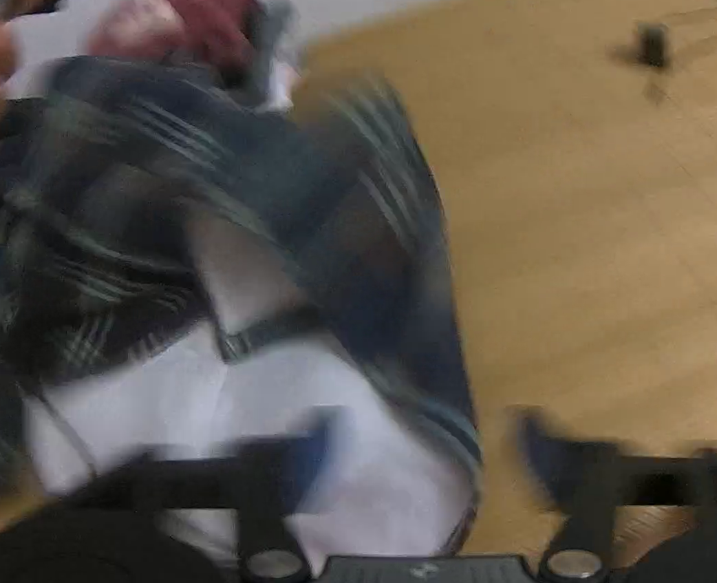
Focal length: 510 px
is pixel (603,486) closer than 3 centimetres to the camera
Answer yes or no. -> No.
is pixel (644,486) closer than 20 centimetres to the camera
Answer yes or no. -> Yes.
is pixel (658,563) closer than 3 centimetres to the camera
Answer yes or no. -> No.
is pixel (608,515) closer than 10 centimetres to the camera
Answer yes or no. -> Yes.
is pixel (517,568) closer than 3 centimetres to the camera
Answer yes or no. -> No.
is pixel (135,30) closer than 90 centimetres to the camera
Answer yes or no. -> Yes.
